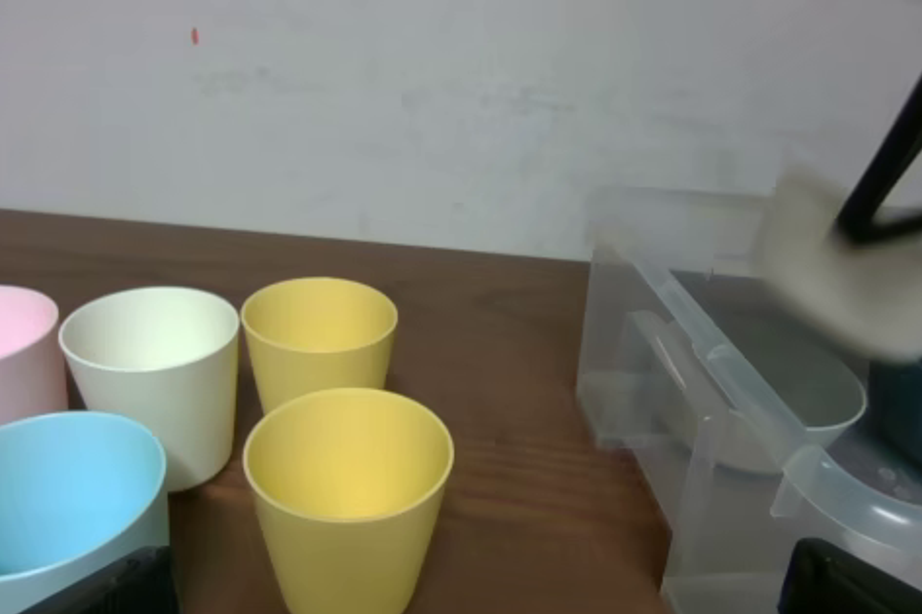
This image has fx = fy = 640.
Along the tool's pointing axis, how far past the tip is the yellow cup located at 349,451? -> Roughly 155 millimeters
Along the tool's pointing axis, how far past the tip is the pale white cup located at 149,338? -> Roughly 223 millimeters
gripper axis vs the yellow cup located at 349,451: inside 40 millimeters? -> Nope
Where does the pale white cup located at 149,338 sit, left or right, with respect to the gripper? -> Left
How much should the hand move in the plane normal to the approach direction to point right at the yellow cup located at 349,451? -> Left 51 millimeters; down 86 millimeters
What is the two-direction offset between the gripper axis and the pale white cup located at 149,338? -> Left 164 millimeters; down 64 millimeters
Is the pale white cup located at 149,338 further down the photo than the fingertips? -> Nope
